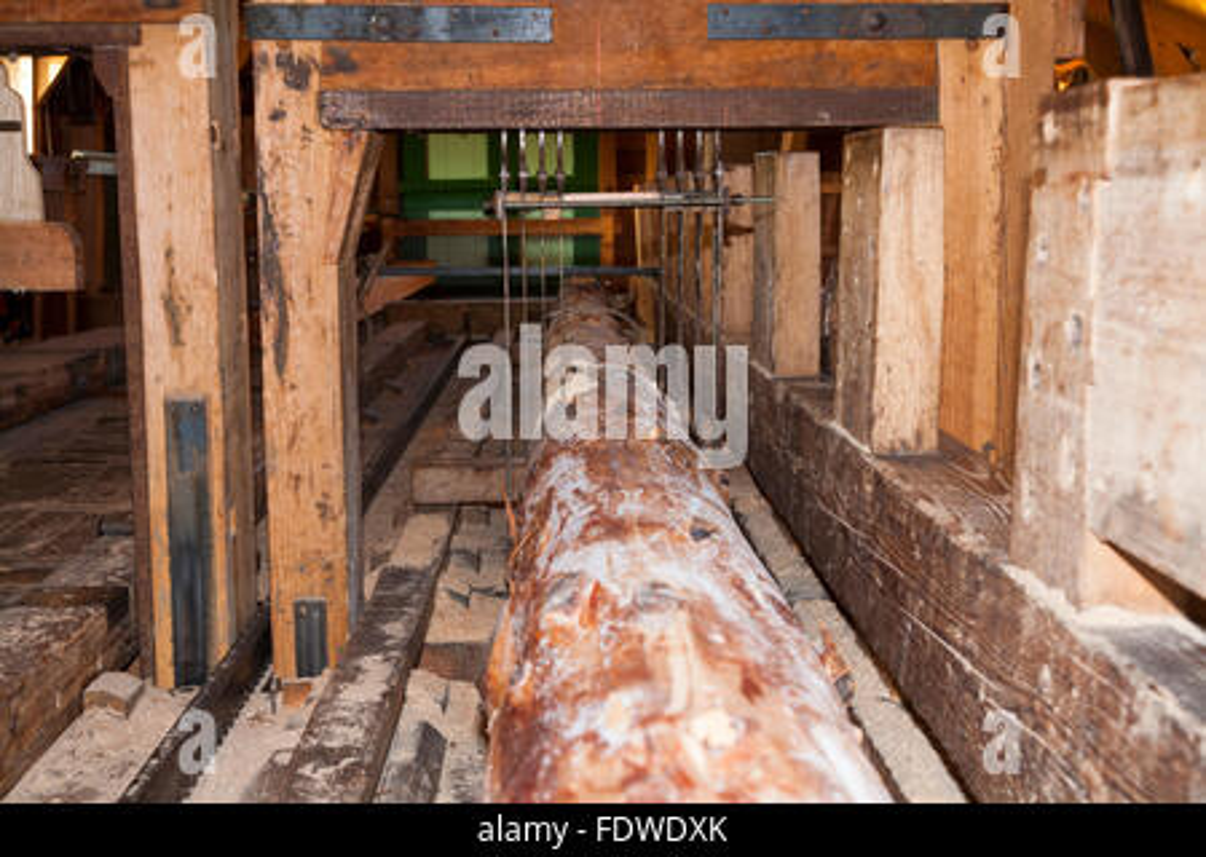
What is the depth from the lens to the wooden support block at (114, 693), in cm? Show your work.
Edge pixels: (83, 692), (144, 692)
Actual size across the view ≈ 16.7 cm
Apparent size = 144 − 83 = 61 px
Focal length ≈ 1140 px
Distance = focal length × actual size ÷ apparent size = 1140 × 16.7 ÷ 61 = 312.1 cm
